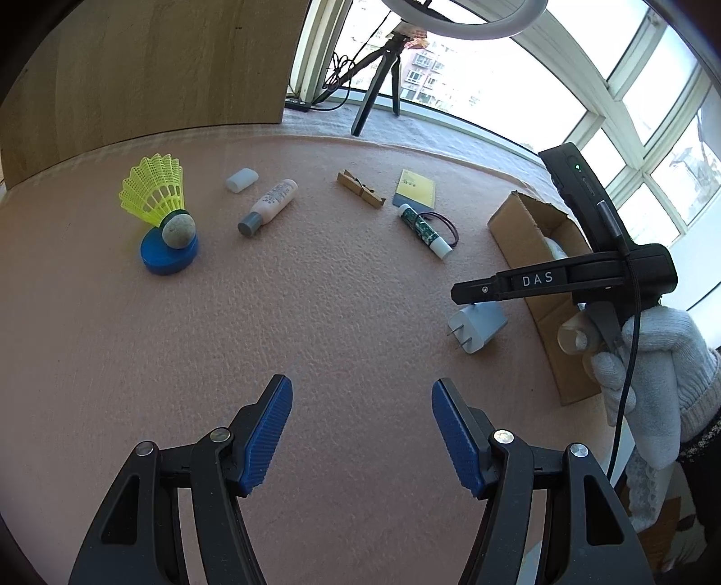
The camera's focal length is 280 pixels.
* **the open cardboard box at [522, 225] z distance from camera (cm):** 27.5
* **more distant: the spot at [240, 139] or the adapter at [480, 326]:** spot at [240, 139]
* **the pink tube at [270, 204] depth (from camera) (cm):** 21.4
